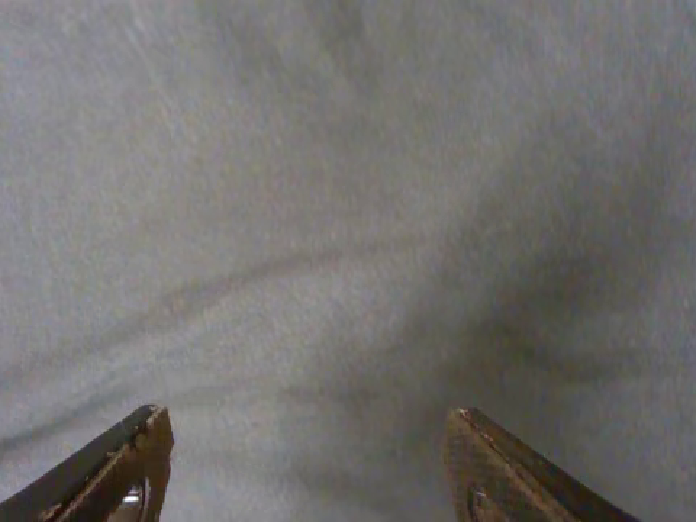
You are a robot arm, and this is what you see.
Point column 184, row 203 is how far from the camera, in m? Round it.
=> 0.19 metres
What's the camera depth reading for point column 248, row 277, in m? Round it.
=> 0.18 metres
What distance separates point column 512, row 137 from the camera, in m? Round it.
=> 0.16 metres
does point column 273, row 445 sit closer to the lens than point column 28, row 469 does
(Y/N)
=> Y
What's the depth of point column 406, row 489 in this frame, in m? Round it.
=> 0.17 metres
